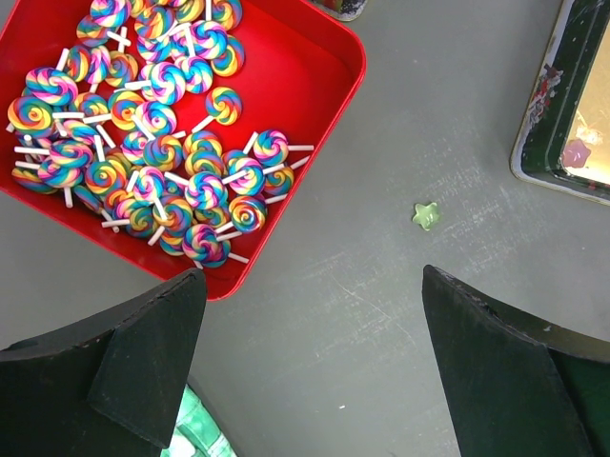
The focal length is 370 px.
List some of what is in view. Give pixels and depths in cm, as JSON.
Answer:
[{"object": "red tray", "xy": [315, 57], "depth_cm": 26.3}]

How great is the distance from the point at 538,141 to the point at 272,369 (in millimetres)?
256

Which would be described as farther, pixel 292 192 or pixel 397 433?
pixel 397 433

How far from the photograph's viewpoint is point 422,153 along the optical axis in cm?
27.9

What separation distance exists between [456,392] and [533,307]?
0.750 feet

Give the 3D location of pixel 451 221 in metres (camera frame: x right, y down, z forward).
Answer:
(0.109, -0.006, 0.286)

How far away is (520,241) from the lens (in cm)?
29.0

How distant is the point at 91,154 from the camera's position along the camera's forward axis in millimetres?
250

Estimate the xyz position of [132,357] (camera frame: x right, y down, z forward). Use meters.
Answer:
(-0.044, 0.031, 0.090)

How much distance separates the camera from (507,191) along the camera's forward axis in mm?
285

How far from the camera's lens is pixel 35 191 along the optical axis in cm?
23.9

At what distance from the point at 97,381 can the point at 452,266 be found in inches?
10.42

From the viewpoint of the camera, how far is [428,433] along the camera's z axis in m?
0.308

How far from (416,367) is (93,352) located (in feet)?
0.900

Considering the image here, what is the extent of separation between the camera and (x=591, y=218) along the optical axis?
0.290 m

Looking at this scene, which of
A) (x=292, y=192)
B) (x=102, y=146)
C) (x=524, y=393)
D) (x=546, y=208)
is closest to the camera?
(x=524, y=393)

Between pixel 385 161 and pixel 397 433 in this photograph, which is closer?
pixel 385 161

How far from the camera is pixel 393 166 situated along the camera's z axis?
0.915ft
